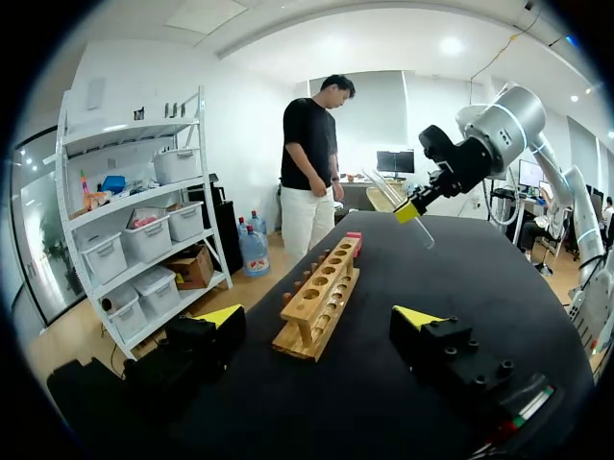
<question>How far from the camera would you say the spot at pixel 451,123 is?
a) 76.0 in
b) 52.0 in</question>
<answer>a)</answer>
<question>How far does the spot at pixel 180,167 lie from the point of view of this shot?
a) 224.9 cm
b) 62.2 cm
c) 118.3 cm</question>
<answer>c)</answer>
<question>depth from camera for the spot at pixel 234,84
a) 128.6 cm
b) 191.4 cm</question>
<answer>b)</answer>
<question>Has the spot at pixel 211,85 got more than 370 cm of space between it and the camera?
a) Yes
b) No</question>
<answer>b)</answer>
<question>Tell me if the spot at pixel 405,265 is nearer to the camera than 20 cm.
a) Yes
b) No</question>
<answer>b)</answer>
